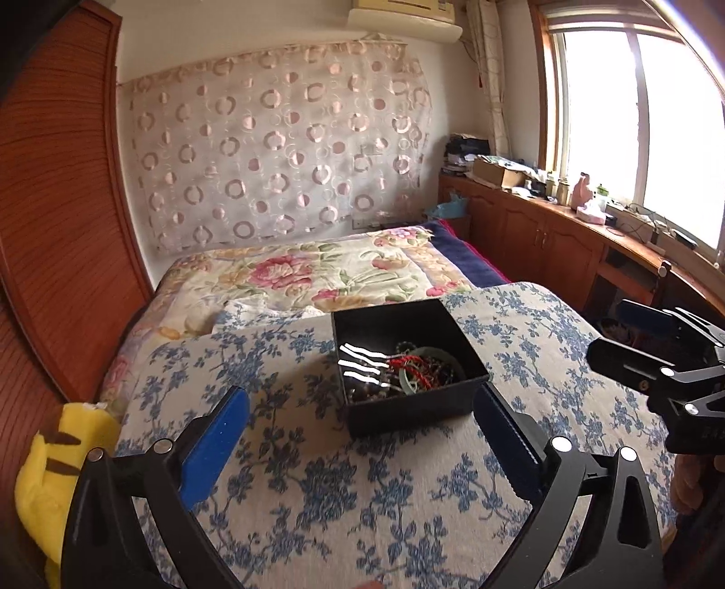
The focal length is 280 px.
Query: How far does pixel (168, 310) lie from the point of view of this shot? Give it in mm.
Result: around 835 millimeters
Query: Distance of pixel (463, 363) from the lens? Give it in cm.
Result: around 27 centimeters
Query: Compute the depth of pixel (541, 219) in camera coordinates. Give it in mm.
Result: around 1244 millimeters
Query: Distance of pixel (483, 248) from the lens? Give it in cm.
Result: around 179 centimeters
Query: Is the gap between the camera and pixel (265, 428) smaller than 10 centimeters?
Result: nope
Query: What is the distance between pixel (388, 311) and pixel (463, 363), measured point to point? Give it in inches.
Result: around 4 inches
